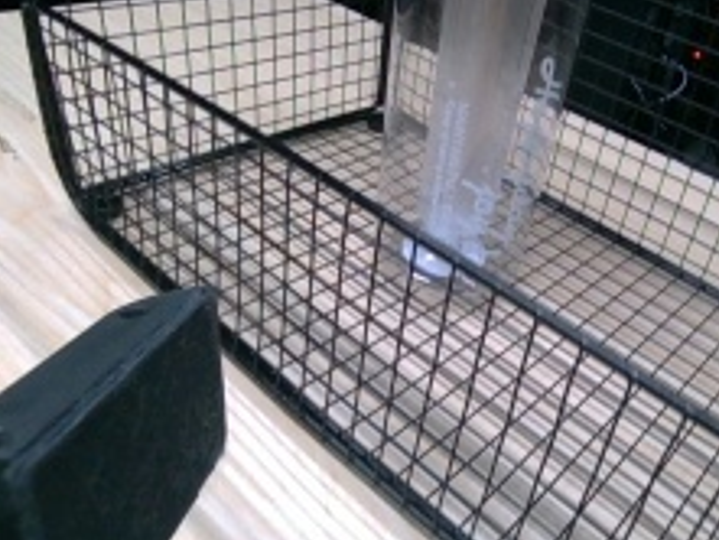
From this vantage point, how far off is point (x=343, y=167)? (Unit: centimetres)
around 41.2 centimetres
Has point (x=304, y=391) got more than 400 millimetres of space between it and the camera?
nope
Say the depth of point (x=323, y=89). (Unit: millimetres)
around 503 millimetres
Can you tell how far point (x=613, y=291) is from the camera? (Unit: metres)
around 0.338 metres
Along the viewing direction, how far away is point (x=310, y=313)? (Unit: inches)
around 11.4 inches
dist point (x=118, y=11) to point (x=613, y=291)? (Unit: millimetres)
around 454 millimetres
